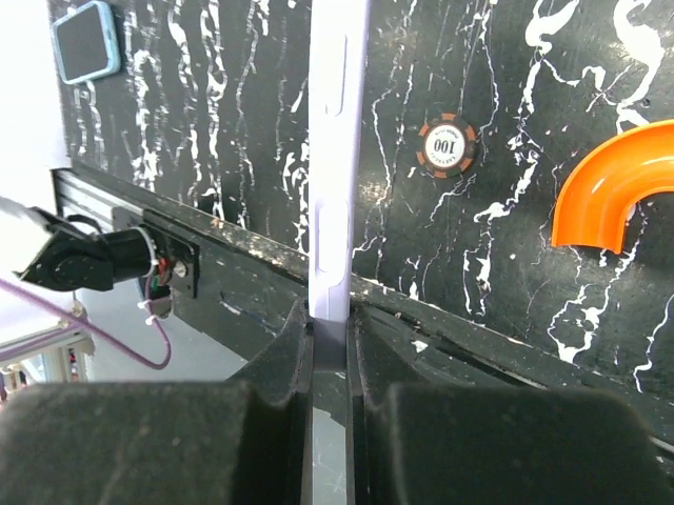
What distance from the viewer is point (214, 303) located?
477 millimetres

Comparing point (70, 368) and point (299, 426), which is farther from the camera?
point (70, 368)

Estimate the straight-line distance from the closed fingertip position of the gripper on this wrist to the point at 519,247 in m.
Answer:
0.152

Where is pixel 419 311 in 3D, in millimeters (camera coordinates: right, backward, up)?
(61, -307, -41)

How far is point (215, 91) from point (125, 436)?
41.1 cm

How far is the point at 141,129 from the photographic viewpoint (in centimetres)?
49.0

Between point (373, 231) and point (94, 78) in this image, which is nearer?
point (373, 231)

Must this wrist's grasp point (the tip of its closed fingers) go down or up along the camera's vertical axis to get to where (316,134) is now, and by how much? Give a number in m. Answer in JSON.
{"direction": "up", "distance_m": 0.049}

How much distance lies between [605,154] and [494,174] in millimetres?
61

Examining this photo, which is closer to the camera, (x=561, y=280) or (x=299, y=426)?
(x=299, y=426)

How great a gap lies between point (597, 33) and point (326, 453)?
0.396m

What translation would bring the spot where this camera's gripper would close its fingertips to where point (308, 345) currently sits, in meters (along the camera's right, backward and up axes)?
(-0.006, 0.045, -0.003)

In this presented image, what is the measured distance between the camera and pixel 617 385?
0.765 feet

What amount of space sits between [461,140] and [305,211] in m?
0.147

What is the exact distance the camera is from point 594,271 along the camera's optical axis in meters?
0.227

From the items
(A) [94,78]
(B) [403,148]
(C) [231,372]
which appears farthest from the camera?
(A) [94,78]

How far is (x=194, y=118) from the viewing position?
42.1cm

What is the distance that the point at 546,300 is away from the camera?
0.247 metres

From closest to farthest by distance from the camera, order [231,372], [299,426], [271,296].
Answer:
[299,426]
[271,296]
[231,372]

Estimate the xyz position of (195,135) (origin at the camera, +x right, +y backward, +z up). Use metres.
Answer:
(-0.148, -0.427, 0.126)

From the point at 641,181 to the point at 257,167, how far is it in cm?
28.9

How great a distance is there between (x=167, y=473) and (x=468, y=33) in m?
0.271

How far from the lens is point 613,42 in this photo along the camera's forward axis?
0.655ft

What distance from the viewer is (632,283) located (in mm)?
217

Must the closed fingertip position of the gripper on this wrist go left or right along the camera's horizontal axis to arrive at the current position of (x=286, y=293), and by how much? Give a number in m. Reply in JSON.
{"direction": "left", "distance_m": 0.047}

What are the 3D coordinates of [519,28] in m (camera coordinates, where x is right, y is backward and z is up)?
(0.099, -0.223, 0.124)

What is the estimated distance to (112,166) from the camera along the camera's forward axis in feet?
1.835
